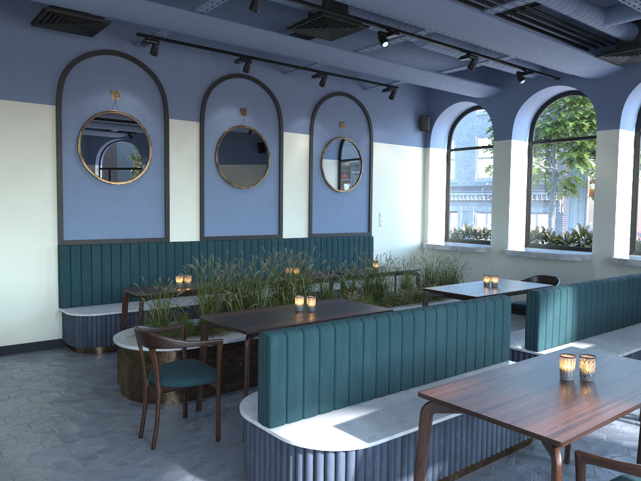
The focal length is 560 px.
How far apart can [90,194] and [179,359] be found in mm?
2815

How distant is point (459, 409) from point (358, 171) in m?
6.76

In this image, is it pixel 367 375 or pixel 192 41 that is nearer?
pixel 367 375

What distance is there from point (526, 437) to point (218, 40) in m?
4.82

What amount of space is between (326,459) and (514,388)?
97cm

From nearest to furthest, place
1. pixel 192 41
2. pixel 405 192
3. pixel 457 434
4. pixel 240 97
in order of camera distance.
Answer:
pixel 457 434 < pixel 192 41 < pixel 240 97 < pixel 405 192

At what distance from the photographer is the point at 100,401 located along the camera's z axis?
4548mm

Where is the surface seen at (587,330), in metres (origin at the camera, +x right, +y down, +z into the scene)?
(2.41, 0.81, 5.02)

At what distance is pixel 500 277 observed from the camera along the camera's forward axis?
8759 millimetres

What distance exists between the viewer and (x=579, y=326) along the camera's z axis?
4923 mm

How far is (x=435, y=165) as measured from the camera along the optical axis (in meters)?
9.93

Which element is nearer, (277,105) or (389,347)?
(389,347)

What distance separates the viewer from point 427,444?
2.58 metres

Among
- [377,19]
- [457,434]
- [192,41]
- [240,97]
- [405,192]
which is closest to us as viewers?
[457,434]

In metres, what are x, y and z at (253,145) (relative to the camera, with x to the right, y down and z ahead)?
(-0.93, -1.31, 7.65)

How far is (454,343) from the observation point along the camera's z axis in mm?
3813

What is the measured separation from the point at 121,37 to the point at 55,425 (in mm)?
4459

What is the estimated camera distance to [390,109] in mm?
9289

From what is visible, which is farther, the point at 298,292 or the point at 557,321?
the point at 298,292

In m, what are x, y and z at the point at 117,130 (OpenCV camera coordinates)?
(-2.37, -1.28, 6.49)

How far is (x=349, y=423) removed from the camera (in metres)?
2.98

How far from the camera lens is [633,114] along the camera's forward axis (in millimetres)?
7490

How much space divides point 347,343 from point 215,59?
5.23 meters
